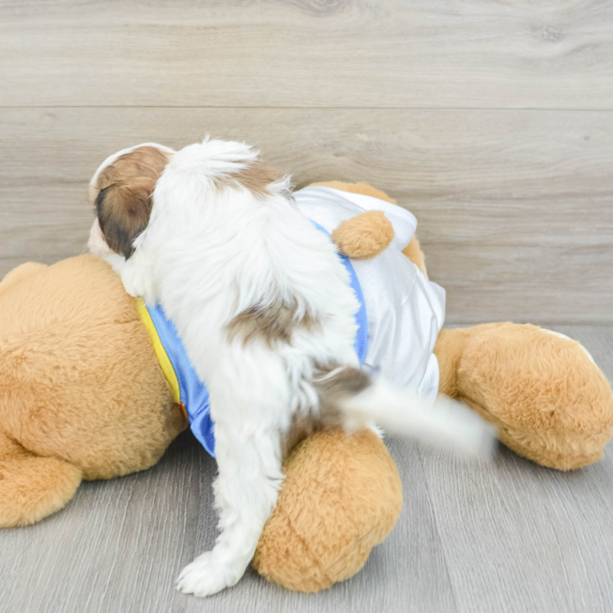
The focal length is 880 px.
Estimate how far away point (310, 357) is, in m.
0.54
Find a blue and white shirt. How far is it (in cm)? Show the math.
Position in the image: (377, 319)
Opposite edges: (163, 373), (431, 283)
Size in pixels = √((431 − 163)² + (373 − 283)²) = 283 px
Physical size ≈ 19.4 cm
Depth = focal length × physical size / size in pixels = 880 × 19.4 / 283 = 60.3 cm
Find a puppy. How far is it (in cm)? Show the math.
Position in the image: (251, 324)
Opposite edges: (153, 144), (303, 433)
Size in pixels = √((303 − 153)² + (433 − 144)²) = 326 px
Physical size ≈ 20.1 cm
Depth = focal length × physical size / size in pixels = 880 × 20.1 / 326 = 54.3 cm
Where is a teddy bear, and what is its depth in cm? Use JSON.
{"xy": [130, 412], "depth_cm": 60.9}
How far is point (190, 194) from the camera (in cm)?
54.7
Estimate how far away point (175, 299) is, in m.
0.55
